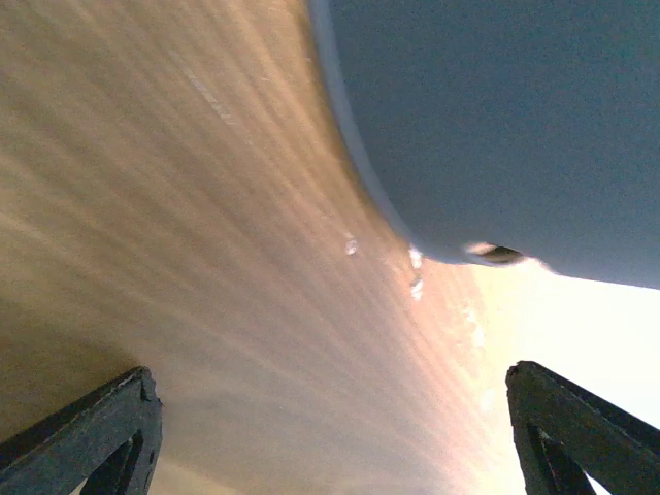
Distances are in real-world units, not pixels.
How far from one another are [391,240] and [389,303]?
0.027 meters

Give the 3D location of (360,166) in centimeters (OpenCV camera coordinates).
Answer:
(0.9, -2.7, 13.3)

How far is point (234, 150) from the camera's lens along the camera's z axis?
100 millimetres

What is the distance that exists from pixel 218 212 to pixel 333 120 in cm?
4.7

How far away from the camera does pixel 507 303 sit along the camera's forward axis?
27.0 centimetres

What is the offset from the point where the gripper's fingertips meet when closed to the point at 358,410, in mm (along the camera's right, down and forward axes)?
(11, 34, 71)

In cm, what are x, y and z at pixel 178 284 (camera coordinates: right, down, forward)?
(-3.7, 0.8, 9.7)

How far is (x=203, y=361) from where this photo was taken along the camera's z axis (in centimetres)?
10.7

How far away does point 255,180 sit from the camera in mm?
106

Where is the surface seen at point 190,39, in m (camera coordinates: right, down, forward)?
(-0.031, -0.045, 0.087)

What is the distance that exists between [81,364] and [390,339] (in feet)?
0.386

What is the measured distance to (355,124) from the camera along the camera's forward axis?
0.122 metres

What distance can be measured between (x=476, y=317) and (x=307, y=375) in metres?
0.135

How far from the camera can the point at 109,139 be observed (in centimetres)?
8.0

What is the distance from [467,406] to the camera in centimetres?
25.8

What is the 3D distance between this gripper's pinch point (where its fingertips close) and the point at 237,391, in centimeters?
3.7

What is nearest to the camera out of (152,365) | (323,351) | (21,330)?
(21,330)

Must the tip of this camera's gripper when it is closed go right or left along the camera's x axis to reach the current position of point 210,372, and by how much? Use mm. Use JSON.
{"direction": "left", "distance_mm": 33}

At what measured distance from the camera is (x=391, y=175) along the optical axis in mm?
129

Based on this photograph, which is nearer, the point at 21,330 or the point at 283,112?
the point at 21,330

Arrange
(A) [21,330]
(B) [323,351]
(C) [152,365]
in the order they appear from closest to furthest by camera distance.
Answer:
(A) [21,330]
(C) [152,365]
(B) [323,351]

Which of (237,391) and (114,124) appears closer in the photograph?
(114,124)

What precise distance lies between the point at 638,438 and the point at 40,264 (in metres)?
0.105

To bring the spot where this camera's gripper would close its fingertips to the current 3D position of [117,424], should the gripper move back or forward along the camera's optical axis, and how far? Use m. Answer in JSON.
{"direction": "back", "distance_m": 0.018}

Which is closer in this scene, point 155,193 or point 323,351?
point 155,193

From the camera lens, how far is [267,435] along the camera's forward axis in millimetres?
131

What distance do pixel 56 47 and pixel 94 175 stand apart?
0.075ft
